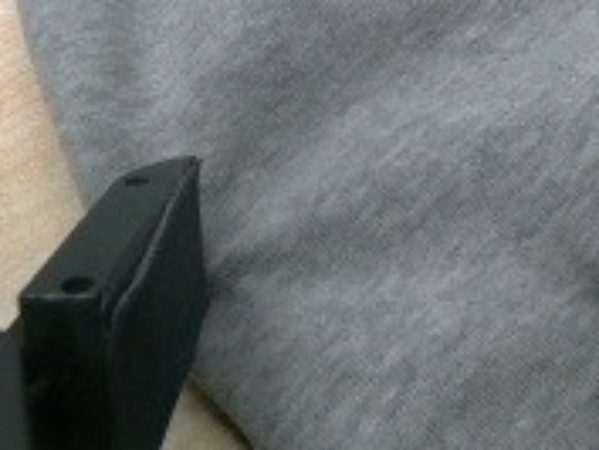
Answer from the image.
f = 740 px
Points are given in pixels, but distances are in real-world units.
Length of the straight line joining the point at x=512, y=241 and the point at x=438, y=329? 15 millimeters
Length of the straight line joining the point at x=99, y=258 and the point at x=62, y=208? 47 millimeters
Length of the straight line joining the point at x=533, y=25 and the point at x=292, y=302? 54 millimeters
What depth would a depth sensor at the camera report for the point at x=438, y=329? 89 millimeters
What is the distance between the camera and the point at x=62, y=208? 115 millimeters
what is distance of the point at x=512, y=241 to the camera 93 millimeters
